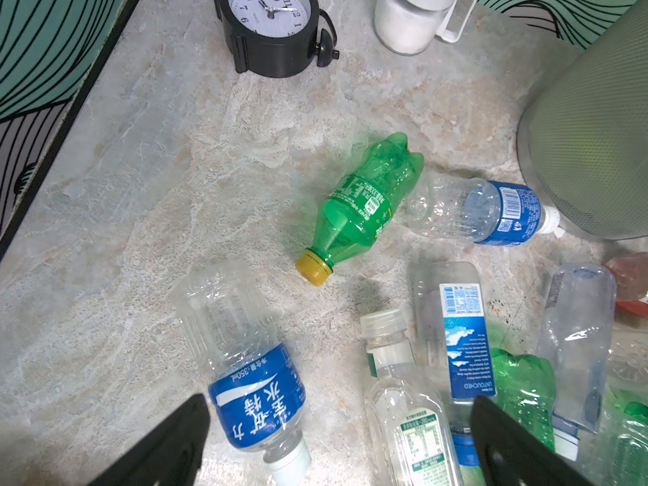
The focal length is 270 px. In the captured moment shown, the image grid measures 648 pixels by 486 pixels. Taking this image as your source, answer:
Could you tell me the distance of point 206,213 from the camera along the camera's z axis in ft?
0.907

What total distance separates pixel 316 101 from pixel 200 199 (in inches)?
6.61

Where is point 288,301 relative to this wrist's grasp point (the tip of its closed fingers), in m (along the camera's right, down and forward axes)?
(-0.039, 0.001, 0.176)

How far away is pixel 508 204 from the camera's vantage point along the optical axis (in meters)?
0.257

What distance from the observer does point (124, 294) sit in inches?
9.86

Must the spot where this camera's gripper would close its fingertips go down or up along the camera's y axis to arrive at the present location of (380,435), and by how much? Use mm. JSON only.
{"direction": "down", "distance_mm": 92}

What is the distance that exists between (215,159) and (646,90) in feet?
1.340

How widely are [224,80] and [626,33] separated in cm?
40.2

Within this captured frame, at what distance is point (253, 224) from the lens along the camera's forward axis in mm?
281

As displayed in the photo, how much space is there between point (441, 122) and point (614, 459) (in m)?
0.368

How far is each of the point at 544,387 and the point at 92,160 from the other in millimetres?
458

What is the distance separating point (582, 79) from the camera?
0.940ft

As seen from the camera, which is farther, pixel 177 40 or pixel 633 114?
pixel 177 40

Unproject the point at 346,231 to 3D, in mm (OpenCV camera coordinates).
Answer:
(20, -9, 239)

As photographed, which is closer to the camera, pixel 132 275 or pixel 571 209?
pixel 132 275

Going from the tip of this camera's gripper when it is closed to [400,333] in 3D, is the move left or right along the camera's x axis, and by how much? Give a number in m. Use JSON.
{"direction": "right", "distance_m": 0.063}

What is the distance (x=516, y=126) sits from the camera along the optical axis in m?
0.363

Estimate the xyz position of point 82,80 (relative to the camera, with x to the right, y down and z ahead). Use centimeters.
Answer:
(-28.0, -17.7, 33.9)

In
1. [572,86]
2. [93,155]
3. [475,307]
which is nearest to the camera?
[475,307]

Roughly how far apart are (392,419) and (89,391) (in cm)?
24.5

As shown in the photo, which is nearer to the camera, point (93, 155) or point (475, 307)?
point (475, 307)

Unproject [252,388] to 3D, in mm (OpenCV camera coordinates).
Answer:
(-50, 95, 192)

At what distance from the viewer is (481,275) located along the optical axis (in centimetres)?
30.6

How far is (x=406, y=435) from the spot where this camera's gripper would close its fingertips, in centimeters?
15.0

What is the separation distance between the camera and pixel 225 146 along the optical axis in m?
0.295

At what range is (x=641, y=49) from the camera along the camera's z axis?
9.13 inches

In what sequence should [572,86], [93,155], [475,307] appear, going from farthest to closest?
[572,86]
[93,155]
[475,307]
